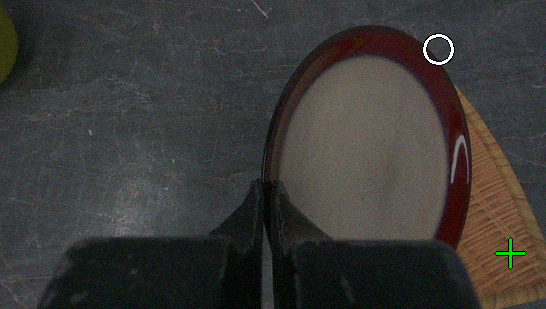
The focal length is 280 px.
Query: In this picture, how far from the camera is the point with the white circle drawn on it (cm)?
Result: 27.5 centimetres
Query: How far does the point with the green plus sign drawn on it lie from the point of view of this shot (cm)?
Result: 23.0 centimetres
